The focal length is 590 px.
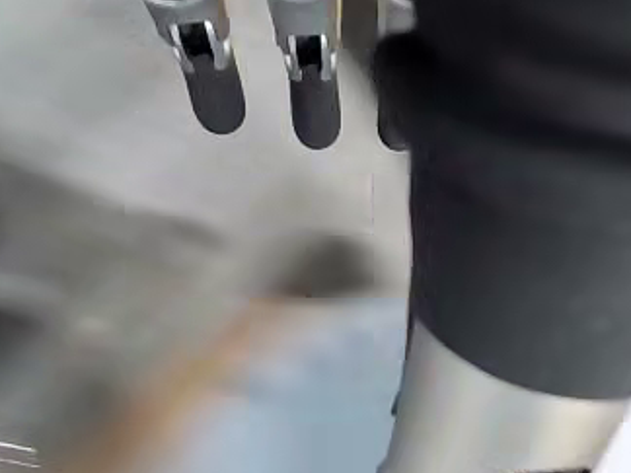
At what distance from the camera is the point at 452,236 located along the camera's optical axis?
66mm

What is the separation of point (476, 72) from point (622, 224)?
21mm

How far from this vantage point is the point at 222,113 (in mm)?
203

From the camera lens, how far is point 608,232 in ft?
0.185

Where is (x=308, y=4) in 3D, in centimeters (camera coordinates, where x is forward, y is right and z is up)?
(15.9, -0.1, 5.9)

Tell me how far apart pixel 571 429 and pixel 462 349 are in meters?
0.019

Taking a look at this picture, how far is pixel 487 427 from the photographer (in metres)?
0.076

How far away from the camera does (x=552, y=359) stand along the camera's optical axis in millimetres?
66

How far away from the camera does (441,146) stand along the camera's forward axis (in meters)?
0.061

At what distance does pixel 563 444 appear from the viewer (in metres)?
0.074

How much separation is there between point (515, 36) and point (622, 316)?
3.2cm

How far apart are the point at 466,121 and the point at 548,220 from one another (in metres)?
0.013

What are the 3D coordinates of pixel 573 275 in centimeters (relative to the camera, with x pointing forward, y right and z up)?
(6.0, 2.7, -0.4)

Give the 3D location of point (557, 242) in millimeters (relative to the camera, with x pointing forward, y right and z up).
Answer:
(58, 25, 0)

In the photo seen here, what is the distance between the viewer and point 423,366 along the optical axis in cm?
8.1

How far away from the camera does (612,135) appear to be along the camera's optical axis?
0.053 m
